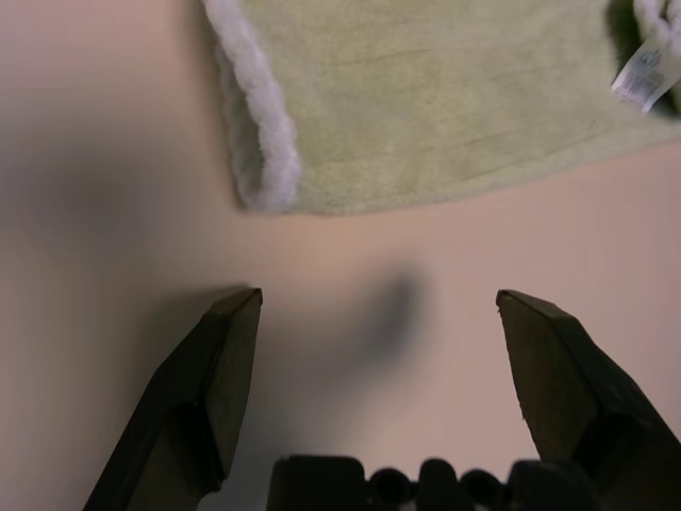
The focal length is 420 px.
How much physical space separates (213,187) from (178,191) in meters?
0.011

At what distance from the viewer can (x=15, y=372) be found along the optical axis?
0.110 meters

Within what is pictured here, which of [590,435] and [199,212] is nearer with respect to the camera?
[590,435]

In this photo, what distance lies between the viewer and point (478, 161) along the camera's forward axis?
0.615ft

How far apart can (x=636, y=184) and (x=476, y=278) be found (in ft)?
0.458

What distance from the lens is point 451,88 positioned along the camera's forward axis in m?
0.183

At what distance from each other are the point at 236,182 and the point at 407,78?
85mm

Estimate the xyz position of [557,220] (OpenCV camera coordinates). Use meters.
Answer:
(0.108, -0.019, 0.208)

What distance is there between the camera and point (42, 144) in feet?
0.391

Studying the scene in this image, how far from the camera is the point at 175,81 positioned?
0.449ft

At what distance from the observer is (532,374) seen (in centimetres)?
9.8

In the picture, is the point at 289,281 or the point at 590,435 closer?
the point at 590,435

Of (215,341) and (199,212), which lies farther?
(199,212)

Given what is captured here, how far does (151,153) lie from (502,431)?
17.2cm

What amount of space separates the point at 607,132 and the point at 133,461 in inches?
9.80

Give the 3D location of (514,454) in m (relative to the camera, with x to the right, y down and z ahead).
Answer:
(0.074, 0.082, 0.178)

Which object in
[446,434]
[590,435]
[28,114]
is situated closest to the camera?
[590,435]

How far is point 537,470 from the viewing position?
0.199 ft

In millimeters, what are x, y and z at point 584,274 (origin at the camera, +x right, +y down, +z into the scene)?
(125, 7, 212)

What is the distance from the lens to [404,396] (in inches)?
6.28

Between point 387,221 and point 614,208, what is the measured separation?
0.487 feet

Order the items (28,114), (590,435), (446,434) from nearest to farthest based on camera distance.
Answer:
1. (590,435)
2. (28,114)
3. (446,434)

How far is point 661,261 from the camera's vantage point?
0.798 ft
